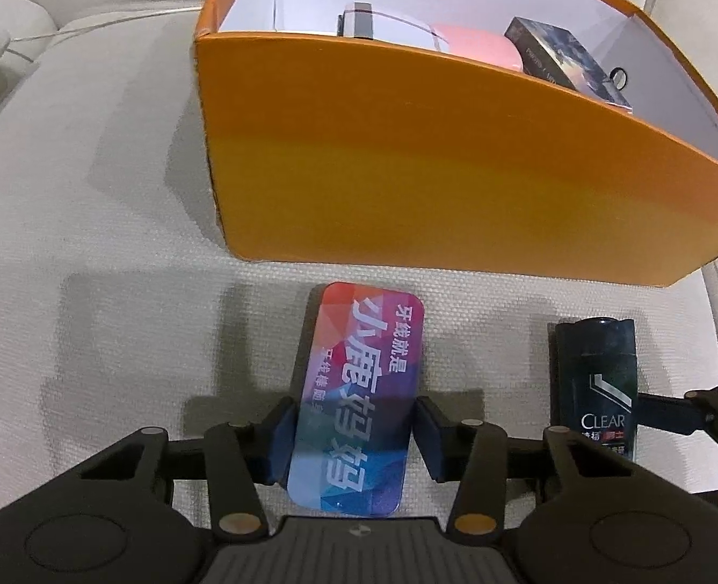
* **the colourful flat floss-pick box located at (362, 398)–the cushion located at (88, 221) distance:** 6.1 in
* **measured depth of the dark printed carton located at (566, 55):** 7.7 in
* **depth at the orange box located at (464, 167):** 4.9 in
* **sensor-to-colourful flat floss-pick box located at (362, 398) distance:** 5.4 in
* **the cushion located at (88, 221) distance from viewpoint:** 6.3 in
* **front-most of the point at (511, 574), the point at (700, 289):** the point at (511, 574)
